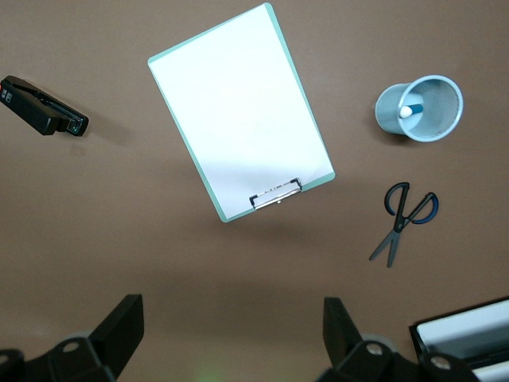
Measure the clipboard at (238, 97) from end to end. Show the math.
Real size: about 30.6 cm
Endpoints: (207, 30), (285, 197)
Apparent size = sqrt((285 - 207)^2 + (197 - 30)^2) = 184 px
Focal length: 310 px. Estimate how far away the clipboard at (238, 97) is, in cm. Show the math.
Depth = focal length * real size / apparent size = 310 * 30.6 / 184 = 51.6 cm
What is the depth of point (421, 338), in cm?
59.2
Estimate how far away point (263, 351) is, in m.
0.635
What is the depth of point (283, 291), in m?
0.603
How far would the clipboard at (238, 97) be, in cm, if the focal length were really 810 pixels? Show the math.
Depth = focal length * real size / apparent size = 810 * 30.6 / 184 = 134.7 cm
